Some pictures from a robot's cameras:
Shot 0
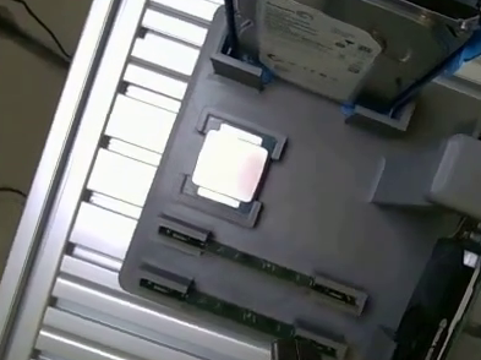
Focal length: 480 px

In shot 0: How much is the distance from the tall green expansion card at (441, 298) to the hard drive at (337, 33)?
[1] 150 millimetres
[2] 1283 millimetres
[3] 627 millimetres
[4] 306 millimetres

1

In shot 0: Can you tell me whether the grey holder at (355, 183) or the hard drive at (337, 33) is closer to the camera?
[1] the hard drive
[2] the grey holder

1

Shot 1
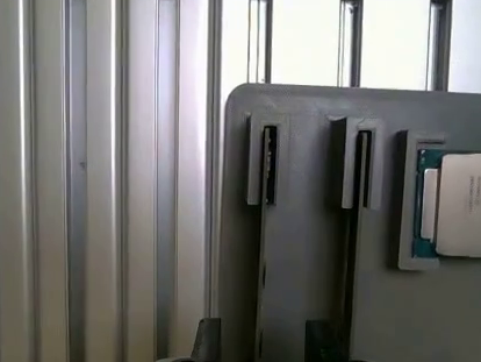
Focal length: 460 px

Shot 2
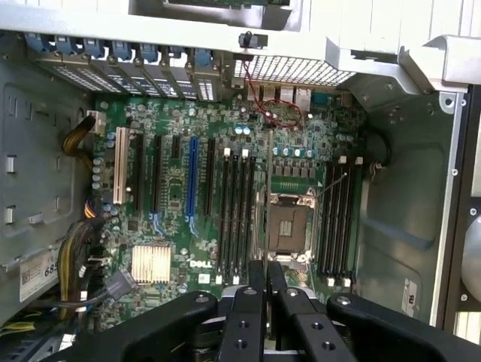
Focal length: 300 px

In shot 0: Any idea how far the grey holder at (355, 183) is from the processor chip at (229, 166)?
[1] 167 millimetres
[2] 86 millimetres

2

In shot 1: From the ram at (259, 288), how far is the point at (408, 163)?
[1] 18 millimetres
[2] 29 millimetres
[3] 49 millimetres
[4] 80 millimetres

4

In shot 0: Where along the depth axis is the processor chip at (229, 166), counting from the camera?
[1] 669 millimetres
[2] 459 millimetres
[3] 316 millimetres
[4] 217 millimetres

3

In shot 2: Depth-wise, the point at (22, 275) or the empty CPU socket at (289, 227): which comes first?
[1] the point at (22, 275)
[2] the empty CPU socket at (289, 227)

1

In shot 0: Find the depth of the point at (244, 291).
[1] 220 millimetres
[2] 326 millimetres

2

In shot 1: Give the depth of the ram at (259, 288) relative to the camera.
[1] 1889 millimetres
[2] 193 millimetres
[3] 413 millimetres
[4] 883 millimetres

2

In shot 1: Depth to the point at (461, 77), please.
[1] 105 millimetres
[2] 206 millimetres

2

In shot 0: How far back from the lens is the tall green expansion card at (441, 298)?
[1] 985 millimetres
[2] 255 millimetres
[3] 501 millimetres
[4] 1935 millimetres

2

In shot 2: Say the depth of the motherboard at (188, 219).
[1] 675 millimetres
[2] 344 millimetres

2

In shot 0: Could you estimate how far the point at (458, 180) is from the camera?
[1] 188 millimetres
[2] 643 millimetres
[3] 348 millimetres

1

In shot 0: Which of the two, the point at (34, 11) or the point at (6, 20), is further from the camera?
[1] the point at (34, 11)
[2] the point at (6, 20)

1

